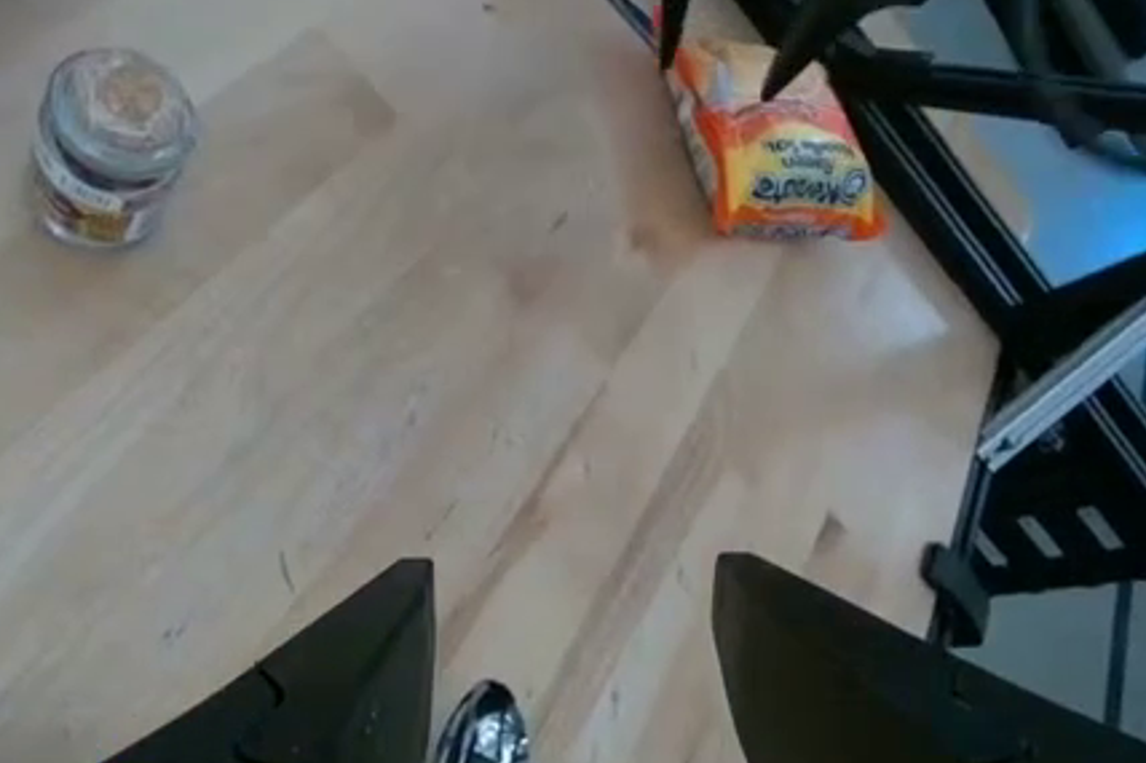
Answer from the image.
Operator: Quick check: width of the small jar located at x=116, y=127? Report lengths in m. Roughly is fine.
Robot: 0.04
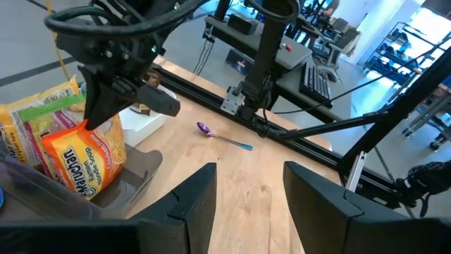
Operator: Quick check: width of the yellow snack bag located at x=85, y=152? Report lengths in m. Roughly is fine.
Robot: 0.11
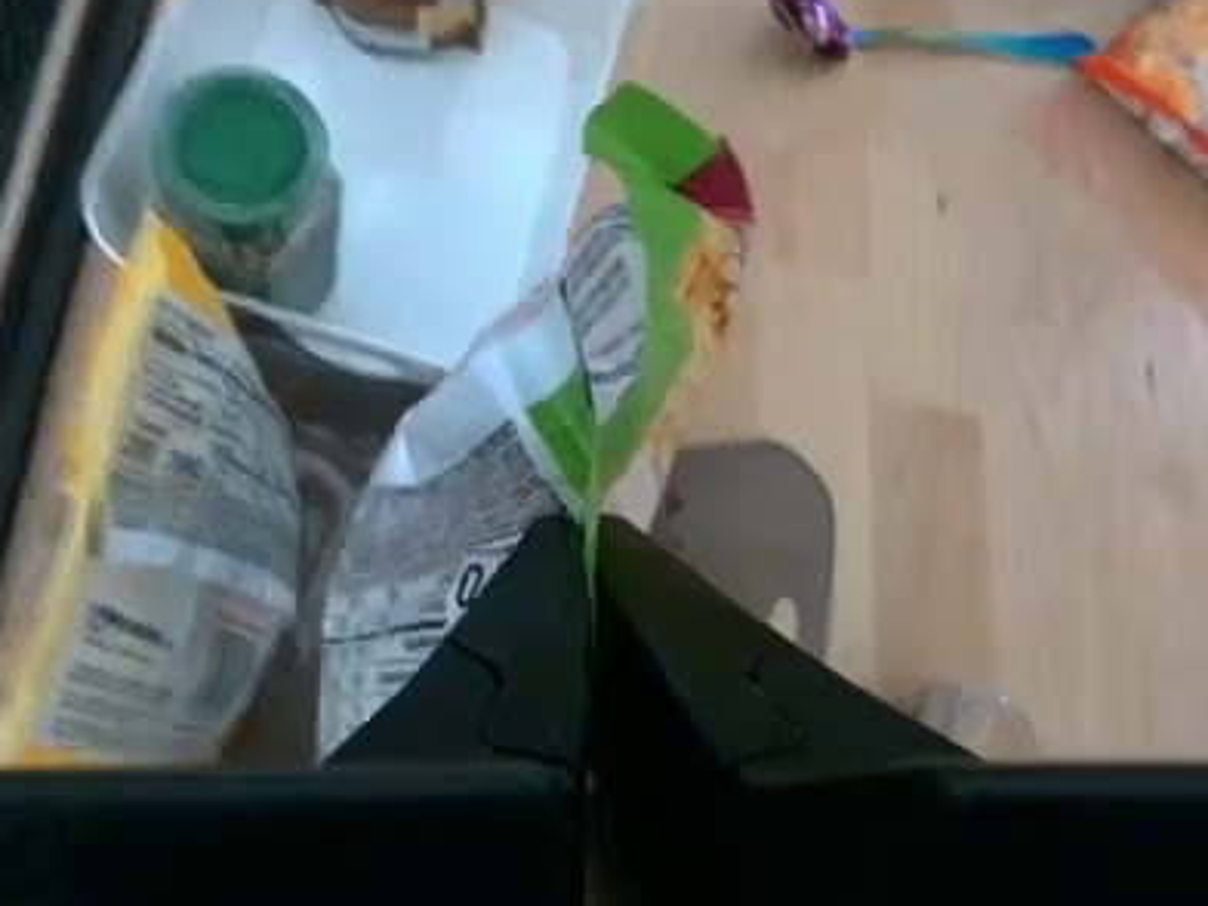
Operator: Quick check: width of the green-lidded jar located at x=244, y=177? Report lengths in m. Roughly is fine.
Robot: 0.05
